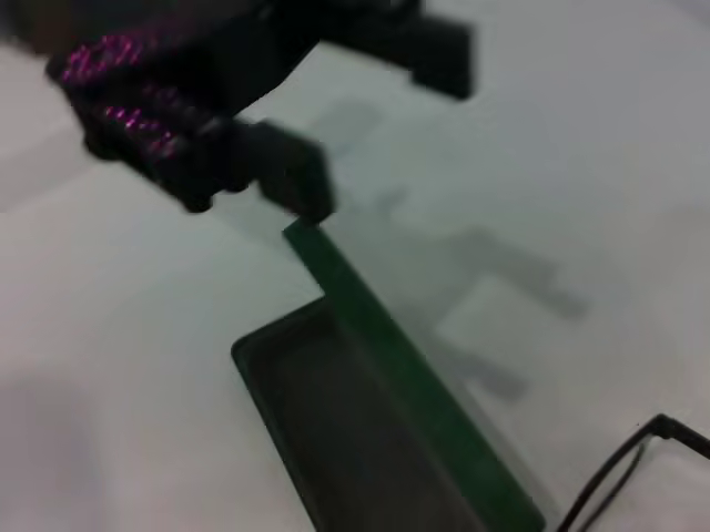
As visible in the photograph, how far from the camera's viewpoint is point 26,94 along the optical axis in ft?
1.925

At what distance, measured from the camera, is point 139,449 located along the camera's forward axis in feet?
1.111

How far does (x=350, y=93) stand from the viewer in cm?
50.6

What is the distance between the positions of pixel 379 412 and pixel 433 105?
239mm

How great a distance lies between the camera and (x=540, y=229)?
39.0cm

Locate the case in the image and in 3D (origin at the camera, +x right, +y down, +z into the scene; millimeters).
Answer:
(378, 399), at (8, 67, 341)

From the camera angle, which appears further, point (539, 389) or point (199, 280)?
point (199, 280)

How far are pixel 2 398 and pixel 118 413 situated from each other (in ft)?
0.231

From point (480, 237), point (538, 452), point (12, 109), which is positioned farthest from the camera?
point (12, 109)

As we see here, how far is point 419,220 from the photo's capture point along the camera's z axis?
0.408 m

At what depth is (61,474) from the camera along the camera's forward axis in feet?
1.101

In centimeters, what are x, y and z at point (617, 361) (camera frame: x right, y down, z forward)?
(12.5, 4.6, 33.2)

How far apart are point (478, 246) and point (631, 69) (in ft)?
0.642

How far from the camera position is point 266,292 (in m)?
0.393

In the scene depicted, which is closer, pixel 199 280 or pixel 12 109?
pixel 199 280

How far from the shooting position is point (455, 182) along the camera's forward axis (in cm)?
42.4

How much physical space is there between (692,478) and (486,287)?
5.26 inches

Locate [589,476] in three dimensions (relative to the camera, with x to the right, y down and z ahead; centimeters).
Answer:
(10.1, 9.2, 30.0)
